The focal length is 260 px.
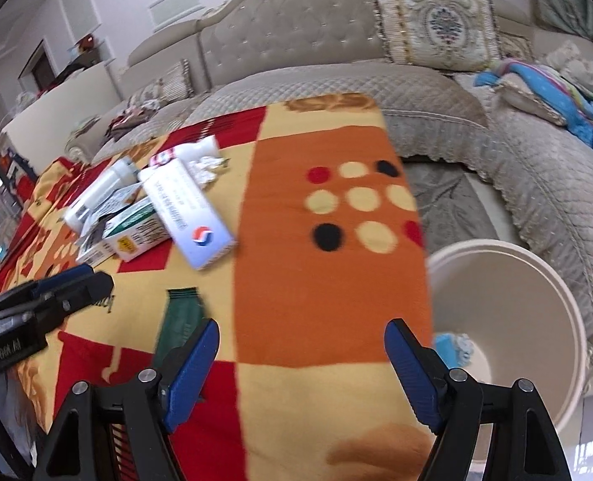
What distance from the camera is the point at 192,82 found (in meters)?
1.439

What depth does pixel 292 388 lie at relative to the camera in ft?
0.475

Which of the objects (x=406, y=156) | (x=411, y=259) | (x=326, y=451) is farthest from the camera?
(x=406, y=156)

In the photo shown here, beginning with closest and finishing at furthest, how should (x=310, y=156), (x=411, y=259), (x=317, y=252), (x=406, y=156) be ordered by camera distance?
(x=411, y=259) < (x=317, y=252) < (x=310, y=156) < (x=406, y=156)

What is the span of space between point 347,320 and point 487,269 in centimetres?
23.7

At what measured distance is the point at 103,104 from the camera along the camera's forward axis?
58.84 inches

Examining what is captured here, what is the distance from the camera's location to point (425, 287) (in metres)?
0.176

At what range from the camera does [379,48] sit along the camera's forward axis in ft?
3.512

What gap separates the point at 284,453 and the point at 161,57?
6.963ft

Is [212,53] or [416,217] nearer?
[416,217]

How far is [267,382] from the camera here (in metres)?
0.151

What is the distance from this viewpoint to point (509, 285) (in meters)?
0.259

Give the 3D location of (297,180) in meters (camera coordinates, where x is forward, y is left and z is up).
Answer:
(0.288, -0.001, 0.068)

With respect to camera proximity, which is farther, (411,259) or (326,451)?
(411,259)

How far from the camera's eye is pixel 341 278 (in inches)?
7.62

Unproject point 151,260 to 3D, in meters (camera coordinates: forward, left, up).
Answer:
(0.260, 0.164, -0.021)

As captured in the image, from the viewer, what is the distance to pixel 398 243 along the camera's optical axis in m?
0.203

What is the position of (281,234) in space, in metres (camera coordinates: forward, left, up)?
(0.237, 0.014, 0.005)

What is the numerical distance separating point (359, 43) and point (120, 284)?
1503mm

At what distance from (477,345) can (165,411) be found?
0.506m

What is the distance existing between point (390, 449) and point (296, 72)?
1388 mm

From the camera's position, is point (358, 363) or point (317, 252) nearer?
point (358, 363)

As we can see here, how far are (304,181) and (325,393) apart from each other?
217 millimetres
